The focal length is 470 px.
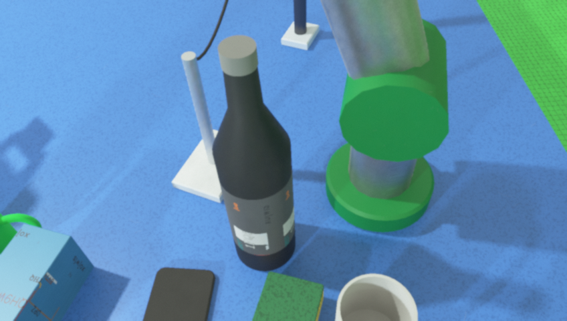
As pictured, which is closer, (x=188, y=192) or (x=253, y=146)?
(x=253, y=146)

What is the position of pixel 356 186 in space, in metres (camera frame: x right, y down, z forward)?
(0.093, 0.033, 0.591)

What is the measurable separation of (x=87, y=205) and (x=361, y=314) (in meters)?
0.392

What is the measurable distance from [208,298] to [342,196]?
7.97 inches

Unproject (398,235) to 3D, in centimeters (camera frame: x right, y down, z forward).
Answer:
(14.5, 9.4, 58.9)

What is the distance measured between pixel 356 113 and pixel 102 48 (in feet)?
1.991

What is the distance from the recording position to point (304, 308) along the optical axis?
0.498 meters

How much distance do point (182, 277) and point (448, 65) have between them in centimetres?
55.9

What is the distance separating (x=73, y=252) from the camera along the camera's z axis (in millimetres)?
532

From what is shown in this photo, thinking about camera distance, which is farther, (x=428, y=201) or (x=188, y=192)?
(x=188, y=192)

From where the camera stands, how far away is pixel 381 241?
584 millimetres

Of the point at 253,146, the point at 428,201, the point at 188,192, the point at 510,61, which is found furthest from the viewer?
the point at 510,61

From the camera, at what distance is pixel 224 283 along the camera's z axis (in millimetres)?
557

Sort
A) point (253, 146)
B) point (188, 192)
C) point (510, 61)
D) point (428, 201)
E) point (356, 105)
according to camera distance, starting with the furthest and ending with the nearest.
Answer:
point (510, 61) → point (188, 192) → point (428, 201) → point (356, 105) → point (253, 146)

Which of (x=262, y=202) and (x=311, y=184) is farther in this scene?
(x=311, y=184)

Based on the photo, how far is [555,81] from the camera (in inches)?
64.65

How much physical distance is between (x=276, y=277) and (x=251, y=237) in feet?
0.188

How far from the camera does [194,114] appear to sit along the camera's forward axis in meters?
0.746

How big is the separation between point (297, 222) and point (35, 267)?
305 mm

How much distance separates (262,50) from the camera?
0.847 m

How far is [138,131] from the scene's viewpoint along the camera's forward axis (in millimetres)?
728

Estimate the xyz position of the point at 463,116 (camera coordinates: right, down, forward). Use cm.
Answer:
(27.8, -6.9, 71.8)

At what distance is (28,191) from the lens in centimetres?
66.0
